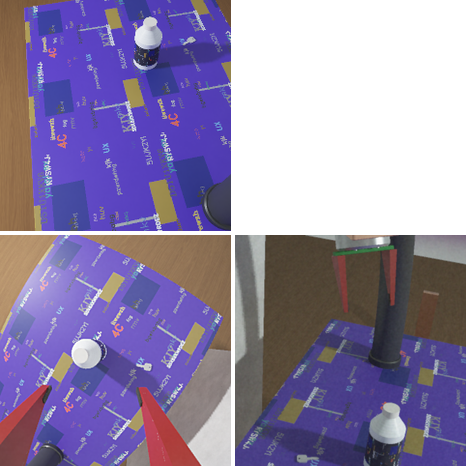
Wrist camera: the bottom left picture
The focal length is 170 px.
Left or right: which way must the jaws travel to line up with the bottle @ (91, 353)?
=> left
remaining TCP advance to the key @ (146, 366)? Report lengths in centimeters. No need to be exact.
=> approx. 28 cm
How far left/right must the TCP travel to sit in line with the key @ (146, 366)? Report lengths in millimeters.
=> right: 114 mm
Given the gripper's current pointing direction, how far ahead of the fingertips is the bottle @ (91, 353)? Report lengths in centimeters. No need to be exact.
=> approx. 21 cm
